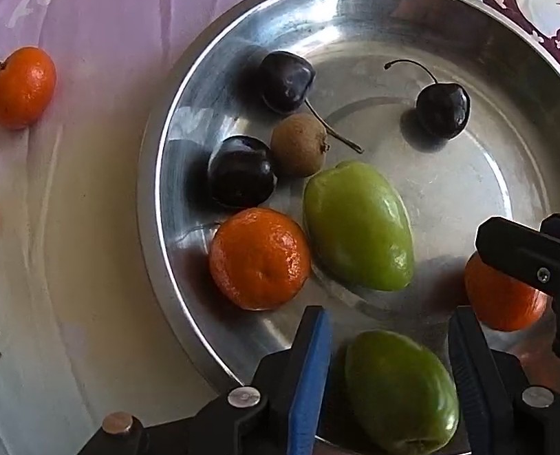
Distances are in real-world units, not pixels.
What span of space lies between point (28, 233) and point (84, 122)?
0.06 m

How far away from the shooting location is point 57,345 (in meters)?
0.15

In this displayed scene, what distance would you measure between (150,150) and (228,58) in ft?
0.18

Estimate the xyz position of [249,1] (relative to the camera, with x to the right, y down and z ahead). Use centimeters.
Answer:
(-1.8, -9.9, 16.9)

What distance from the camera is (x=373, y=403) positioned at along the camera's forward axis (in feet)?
0.41

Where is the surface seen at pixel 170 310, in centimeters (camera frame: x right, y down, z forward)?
(-3.7, 2.7, 13.5)

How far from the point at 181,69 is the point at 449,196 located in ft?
0.45

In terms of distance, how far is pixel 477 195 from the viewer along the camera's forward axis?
19.4 cm

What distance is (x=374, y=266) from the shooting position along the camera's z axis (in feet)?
0.49

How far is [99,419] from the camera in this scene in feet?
0.47

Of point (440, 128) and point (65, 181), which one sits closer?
point (65, 181)

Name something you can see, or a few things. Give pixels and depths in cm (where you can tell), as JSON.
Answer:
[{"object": "dark round fruit", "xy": [242, 171], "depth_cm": 16.1}, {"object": "small tangerine", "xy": [20, 87]}, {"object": "steel bowl", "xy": [147, 186], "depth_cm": 14.4}, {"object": "green fruit", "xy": [400, 391], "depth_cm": 12.1}]

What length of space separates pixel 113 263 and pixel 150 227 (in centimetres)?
3.5

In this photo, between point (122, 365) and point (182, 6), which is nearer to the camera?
point (122, 365)

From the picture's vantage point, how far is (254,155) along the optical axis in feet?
0.53

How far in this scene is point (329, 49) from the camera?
7.80 inches

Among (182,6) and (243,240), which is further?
(182,6)

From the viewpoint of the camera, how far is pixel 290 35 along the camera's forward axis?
187 millimetres
